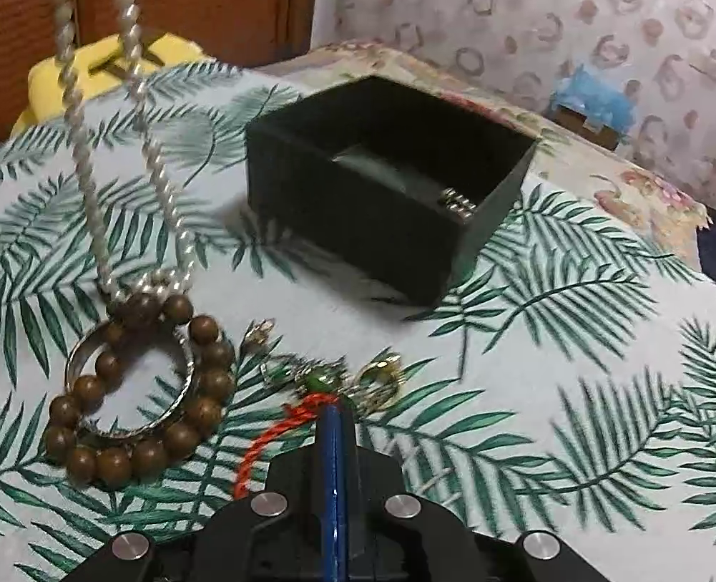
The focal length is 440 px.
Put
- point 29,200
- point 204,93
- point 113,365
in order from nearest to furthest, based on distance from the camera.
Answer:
point 113,365, point 29,200, point 204,93

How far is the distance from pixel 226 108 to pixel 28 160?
0.179m

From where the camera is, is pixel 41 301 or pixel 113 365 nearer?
pixel 113 365

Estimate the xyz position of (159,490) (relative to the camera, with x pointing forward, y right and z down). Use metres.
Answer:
(0.137, -0.072, 0.072)

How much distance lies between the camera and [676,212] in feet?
3.287

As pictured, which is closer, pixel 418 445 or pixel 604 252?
pixel 418 445

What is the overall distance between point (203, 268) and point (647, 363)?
0.824 feet

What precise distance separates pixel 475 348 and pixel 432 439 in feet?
0.176

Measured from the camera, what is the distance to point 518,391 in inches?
7.44

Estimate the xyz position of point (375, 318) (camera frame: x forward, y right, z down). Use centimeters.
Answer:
(20.8, 0.8, 1.3)

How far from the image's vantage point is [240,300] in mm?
205

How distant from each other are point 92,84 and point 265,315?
2.027 feet

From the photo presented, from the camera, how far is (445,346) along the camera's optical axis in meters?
0.202

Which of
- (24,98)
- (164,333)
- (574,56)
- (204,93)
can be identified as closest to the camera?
(164,333)

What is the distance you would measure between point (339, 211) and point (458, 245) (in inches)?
2.43

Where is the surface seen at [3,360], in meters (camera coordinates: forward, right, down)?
(0.158, -0.168, 0.031)

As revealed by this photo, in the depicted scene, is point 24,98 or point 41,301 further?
point 24,98

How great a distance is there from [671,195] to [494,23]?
3.873ft

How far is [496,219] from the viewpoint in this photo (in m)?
0.240

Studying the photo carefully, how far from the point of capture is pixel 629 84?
5.073ft

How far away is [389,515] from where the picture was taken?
2.98 inches

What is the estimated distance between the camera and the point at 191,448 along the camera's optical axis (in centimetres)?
14.4

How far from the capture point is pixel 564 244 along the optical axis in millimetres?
275
